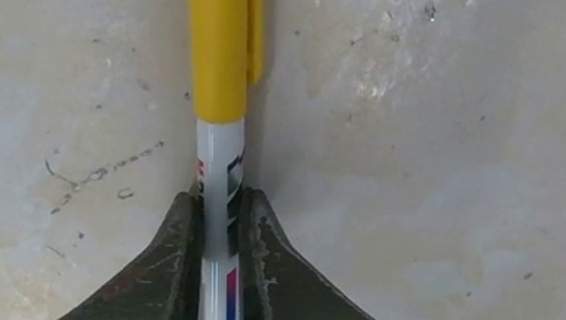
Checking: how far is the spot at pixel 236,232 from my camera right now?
The depth is 4.4 inches.
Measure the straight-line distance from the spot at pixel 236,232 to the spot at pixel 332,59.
Somewhere around 1.8 inches.
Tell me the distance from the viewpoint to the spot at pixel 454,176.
The camera is 6.0 inches from the spot at pixel 454,176.
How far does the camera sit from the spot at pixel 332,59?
The depth is 5.4 inches.
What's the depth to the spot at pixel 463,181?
Roughly 6.0 inches.
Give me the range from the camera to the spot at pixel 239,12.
Depth: 4.9 inches.
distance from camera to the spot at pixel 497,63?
About 5.5 inches.
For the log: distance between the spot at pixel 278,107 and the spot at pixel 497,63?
Best guess: 1.9 inches.
